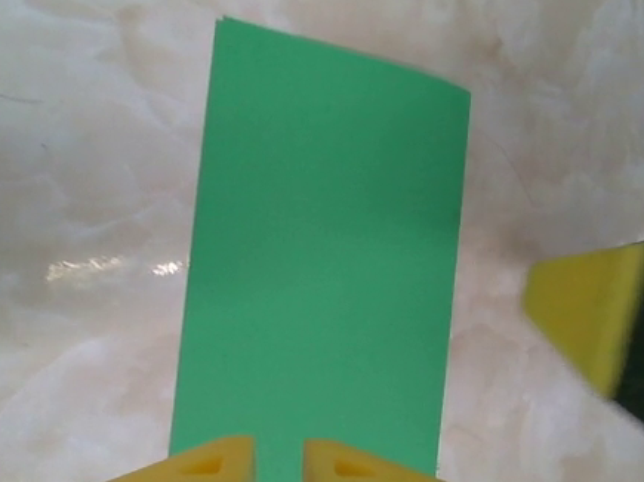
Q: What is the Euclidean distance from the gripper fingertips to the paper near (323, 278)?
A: Looks like 4in.
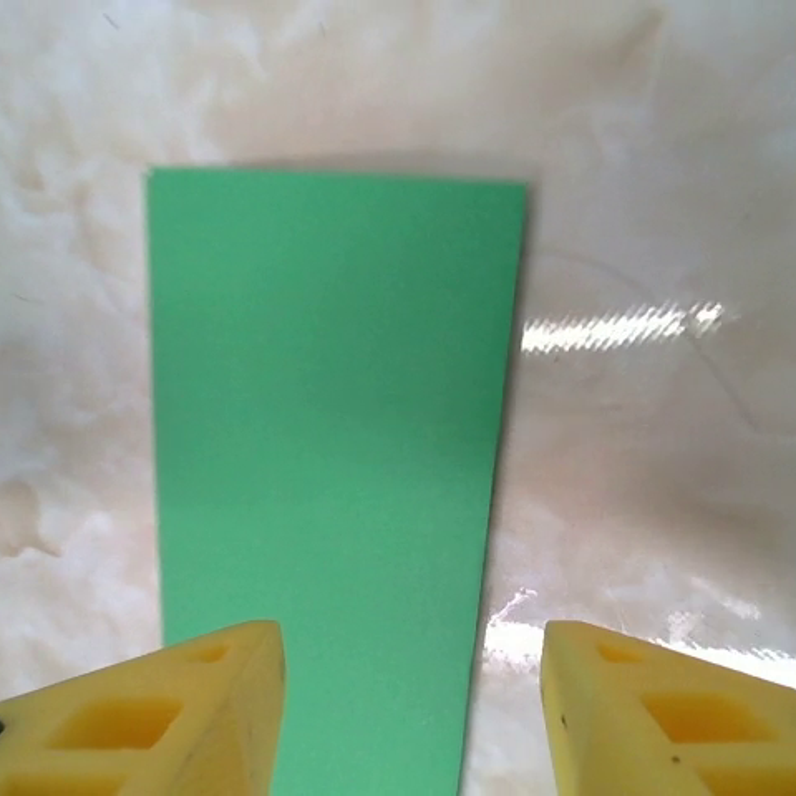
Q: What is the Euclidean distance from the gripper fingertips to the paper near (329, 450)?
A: Looks like 2in.
